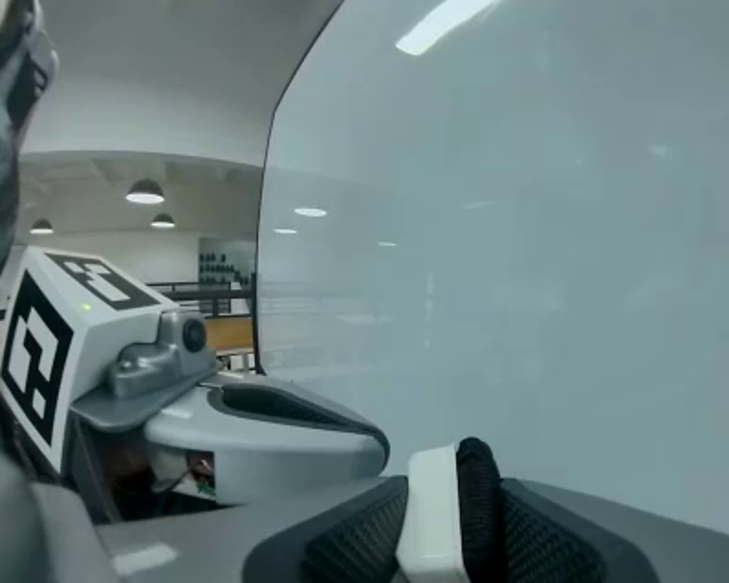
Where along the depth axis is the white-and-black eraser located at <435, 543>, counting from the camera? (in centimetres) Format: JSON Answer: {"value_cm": 7.3}
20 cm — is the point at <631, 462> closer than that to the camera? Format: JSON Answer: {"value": true}
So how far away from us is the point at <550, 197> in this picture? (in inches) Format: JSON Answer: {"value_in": 4.8}
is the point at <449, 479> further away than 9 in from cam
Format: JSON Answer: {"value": false}
